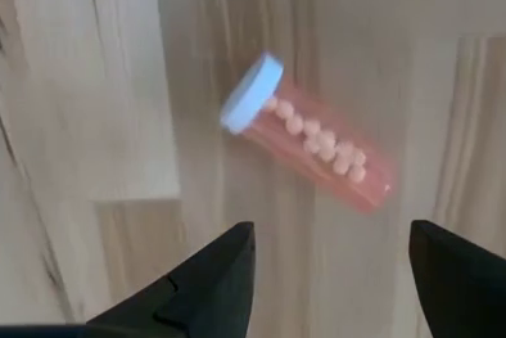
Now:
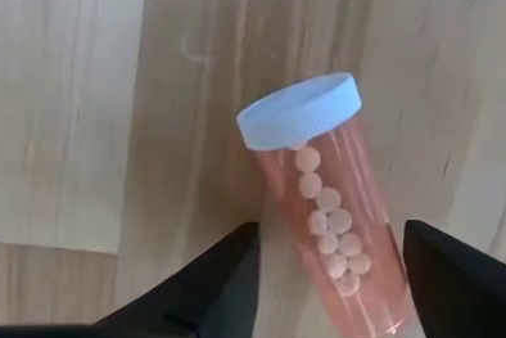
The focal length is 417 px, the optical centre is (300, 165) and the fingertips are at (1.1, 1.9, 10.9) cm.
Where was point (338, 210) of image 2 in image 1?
[323, 131]
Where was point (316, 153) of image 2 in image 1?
[289, 103]
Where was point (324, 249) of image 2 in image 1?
[325, 158]
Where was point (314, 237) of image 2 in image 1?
[313, 154]
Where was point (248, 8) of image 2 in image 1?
[229, 13]
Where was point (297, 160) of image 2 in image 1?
[277, 112]
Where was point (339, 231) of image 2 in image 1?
[332, 142]
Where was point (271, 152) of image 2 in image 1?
[250, 121]
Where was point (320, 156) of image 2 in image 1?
[292, 104]
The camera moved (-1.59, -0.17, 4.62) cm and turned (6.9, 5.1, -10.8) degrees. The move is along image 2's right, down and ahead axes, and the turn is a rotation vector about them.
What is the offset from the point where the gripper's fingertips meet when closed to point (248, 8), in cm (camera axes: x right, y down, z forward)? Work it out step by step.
In image 1: (229, 13)
Lens distortion: small
Without the rotation = (229, 13) rotated by (-6.9, -5.1, 10.8) degrees = (218, 52)
Shift in y = 52 − 8 = 44 px
Pixels from centre = 52 − 165 = -113 px
Depth = (focal length × move down − pixels from centre × move ahead) / shift = (417 × (-0.17) − (-113) × 4.62) / 44 = (-70.89 − (-522.06)) / 44 = 451.17 / 44 = 10.3 cm
Right of the camera = (x − centre x) × depth / focal length = (248 − 300) × 10.3 / 417 = -1.3 cm
Down from the camera = (y − centre y) × depth / focal length = (8 − 165) × 10.3 / 417 = -3.9 cm
Offset = (right, down, depth) − fingertips = (-1.3, -3.9, 10.3) − (1.1, 1.9, 10.9) = (-2.4, -5.8, -0.6) cm
Between the fingers? no
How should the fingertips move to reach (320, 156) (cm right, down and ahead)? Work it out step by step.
In image 1: (292, 104)
Lens distortion: small
Without the rotation = (292, 104) rotated by (-6.9, -5.1, 10.8) degrees = (262, 150)
Shift in x = 262 − 320 = -58 px
Pixels from centre = 262 − 300 = -38 px
Depth = (focal length × move right − pixels from centre × move ahead) / shift = (417 × (-1.59) − (-38) × 4.62) / (-58) = (-663.03 − (-175.56)) / (-58) = -487.47 / (-58) = 8.4 cm
Right of the camera = (x − centre x) × depth / focal length = (320 − 300) × 8.4 / 417 = 0.4 cm
Down from the camera = (y − centre y) × depth / focal length = (156 − 165) × 8.4 / 417 = -0.2 cm
Offset = (right, down, depth) − fingertips = (0.4, -0.2, 8.4) − (1.1, 1.9, 10.9) = (-0.7, -2.1, -2.5) cm
Between the fingers? no
